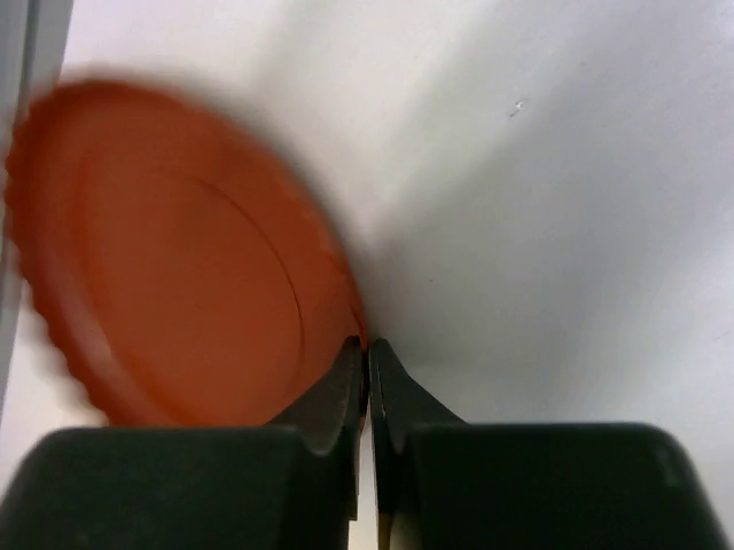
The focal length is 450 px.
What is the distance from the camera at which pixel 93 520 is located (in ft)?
0.098

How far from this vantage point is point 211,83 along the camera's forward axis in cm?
13.9

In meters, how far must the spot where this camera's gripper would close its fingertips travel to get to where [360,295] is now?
0.018

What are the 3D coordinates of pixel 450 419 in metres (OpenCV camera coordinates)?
(0.014, 0.025, 0.081)

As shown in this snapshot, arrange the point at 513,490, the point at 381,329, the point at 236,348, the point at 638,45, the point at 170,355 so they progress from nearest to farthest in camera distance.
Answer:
the point at 513,490 < the point at 638,45 < the point at 381,329 < the point at 236,348 < the point at 170,355

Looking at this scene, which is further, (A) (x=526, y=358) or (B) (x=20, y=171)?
(B) (x=20, y=171)

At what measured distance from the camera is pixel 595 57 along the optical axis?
9.0cm

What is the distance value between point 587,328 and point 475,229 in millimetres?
37

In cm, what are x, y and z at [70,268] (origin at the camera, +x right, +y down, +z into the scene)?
(-13.6, -0.5, 19.9)

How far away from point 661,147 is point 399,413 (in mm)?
75

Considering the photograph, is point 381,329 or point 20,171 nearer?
point 381,329

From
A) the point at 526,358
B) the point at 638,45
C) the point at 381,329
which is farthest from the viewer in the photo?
the point at 381,329

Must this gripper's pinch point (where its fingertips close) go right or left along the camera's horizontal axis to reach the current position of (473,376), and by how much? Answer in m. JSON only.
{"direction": "right", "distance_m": 0.032}

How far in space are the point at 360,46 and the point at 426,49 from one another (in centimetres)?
1.8

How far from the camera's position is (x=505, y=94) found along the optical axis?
10.1 centimetres

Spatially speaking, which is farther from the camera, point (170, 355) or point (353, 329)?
point (170, 355)

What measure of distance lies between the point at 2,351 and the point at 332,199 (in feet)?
1.007

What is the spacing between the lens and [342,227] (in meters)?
0.136

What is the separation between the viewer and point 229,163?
0.462ft

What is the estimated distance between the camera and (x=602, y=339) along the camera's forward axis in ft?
0.364

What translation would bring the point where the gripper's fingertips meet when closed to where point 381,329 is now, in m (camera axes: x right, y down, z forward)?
(0.005, -0.006, -0.005)

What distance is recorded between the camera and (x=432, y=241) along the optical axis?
4.85 inches

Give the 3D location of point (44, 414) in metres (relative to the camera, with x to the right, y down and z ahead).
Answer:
(-0.243, 0.098, 0.328)

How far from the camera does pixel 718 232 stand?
0.299 ft

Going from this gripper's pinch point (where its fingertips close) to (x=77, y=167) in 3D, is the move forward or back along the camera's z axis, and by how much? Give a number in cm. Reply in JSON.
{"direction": "forward", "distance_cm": 2.4}

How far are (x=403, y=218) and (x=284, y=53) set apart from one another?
0.183 feet
